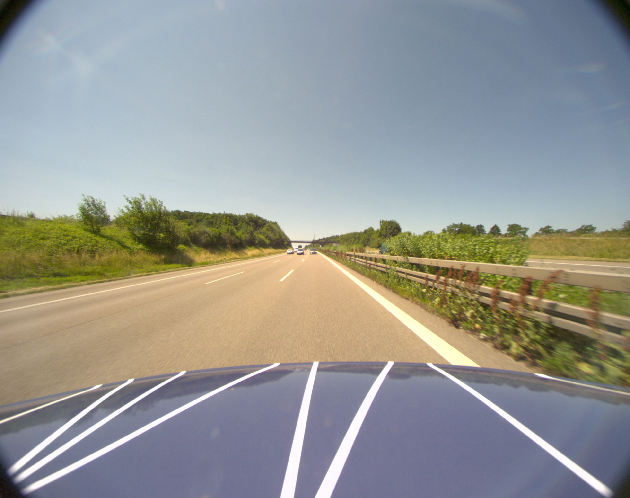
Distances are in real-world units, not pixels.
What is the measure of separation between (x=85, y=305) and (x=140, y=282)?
6.61 meters

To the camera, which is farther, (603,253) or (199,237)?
(199,237)

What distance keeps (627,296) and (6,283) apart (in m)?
22.8

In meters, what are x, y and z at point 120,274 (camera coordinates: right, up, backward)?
(-15.31, -1.83, -17.27)

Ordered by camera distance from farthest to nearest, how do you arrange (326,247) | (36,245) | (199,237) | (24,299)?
1. (326,247)
2. (199,237)
3. (36,245)
4. (24,299)

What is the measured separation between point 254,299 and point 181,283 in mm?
7371

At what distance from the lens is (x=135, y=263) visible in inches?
813

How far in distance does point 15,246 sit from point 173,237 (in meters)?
13.7

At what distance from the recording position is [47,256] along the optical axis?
14.7 metres

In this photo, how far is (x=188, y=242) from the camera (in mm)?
32923

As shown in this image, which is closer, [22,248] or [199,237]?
[22,248]

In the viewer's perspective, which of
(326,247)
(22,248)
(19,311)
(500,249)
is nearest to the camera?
(500,249)

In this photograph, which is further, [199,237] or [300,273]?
[199,237]

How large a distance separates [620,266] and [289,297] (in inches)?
909

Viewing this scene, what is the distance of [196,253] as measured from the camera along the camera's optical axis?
32552 millimetres

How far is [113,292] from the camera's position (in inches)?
400

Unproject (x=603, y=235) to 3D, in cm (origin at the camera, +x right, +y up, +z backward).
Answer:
(2853, 159, -2197)

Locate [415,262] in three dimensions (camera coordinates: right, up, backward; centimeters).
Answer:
(345, -39, -774)

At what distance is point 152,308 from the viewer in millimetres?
6879

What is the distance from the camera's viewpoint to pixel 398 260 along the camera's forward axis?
897cm

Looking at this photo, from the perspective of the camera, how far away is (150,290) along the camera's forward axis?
33.7 feet

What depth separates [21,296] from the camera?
9.70 meters

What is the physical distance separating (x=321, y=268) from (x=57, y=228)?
870 inches
